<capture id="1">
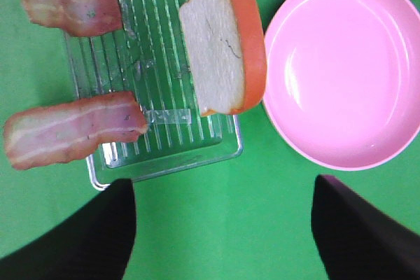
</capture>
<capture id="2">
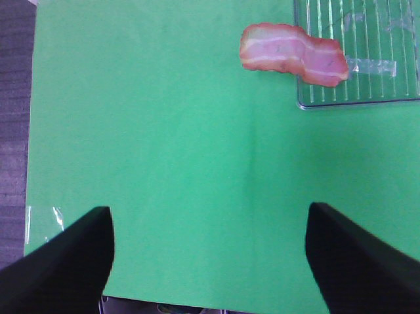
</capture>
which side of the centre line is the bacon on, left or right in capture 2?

right

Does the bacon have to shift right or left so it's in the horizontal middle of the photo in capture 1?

right

